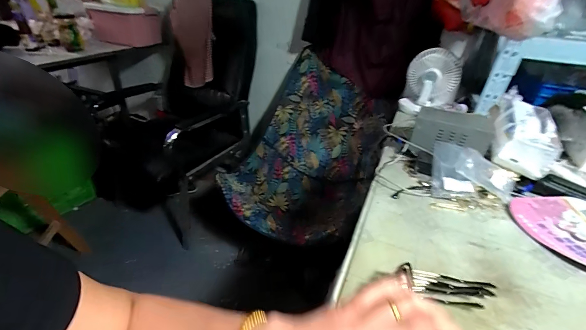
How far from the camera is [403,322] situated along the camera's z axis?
0.238 m

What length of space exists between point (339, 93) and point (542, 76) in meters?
0.711

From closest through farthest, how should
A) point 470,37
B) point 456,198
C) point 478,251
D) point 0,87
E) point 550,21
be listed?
point 478,251 → point 456,198 → point 550,21 → point 470,37 → point 0,87

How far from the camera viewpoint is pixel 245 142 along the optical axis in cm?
155.1

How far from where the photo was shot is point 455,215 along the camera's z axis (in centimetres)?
54.0

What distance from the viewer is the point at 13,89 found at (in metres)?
1.295

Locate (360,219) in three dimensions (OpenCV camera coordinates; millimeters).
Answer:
(119, 96, 515)

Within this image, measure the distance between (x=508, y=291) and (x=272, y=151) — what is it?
1.026 m

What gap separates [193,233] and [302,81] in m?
0.905

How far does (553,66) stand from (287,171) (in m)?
0.984

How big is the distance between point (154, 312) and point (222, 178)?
2.673 feet

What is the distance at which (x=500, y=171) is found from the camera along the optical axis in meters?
0.617

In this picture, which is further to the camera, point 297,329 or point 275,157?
point 275,157

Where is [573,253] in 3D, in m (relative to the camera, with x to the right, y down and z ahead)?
(0.454, 0.144, 0.473)

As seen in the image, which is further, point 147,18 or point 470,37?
point 147,18

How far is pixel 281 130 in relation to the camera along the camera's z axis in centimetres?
137.1

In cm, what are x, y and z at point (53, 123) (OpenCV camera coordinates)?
(-112.6, -19.6, 137.4)

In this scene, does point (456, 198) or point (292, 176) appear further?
point (292, 176)

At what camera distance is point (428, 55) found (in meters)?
0.909

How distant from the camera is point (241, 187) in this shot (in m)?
1.181

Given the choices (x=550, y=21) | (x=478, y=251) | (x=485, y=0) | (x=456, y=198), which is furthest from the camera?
(x=485, y=0)

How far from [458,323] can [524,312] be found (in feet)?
0.325

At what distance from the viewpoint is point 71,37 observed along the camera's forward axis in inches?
50.97
